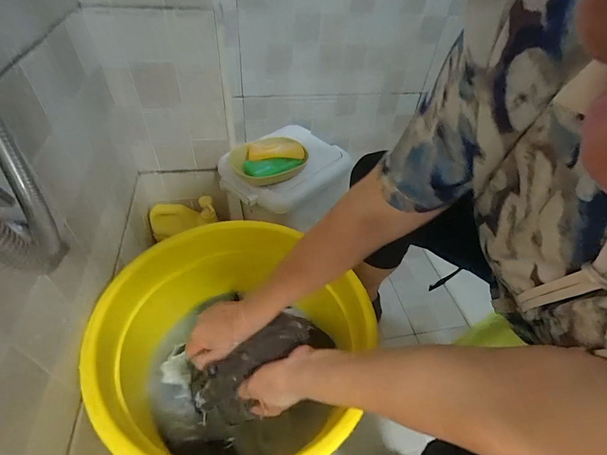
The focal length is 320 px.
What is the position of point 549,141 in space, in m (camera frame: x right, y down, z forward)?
(0.167, -0.058, 0.219)

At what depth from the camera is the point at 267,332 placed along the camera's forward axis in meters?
0.440

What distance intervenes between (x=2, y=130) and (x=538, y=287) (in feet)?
1.367

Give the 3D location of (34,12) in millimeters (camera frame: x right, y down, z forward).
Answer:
(-308, -246, 369)

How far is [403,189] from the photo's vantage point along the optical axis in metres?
0.306

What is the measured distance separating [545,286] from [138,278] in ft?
1.618

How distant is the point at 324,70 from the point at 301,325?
0.856 meters

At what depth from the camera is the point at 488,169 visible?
271mm

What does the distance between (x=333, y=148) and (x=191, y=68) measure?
1.084 ft

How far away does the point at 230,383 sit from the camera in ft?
1.323

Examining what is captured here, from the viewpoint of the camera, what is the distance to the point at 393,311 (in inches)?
32.41

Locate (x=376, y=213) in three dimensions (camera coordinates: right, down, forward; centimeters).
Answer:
(8.0, -1.5, 35.2)

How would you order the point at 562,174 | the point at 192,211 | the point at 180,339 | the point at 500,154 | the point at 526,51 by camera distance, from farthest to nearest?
the point at 192,211, the point at 180,339, the point at 500,154, the point at 562,174, the point at 526,51

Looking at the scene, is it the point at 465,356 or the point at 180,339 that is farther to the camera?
the point at 180,339

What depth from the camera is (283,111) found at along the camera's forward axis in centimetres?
108.5

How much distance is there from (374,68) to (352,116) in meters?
0.165

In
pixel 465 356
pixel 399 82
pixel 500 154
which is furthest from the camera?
pixel 399 82

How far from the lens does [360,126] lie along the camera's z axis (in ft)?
3.805

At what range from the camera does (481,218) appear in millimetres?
314

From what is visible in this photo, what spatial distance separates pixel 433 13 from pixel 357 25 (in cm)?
22.2

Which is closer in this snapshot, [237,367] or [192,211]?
[237,367]

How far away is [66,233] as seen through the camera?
1.362 ft

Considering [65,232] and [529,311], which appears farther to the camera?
[65,232]
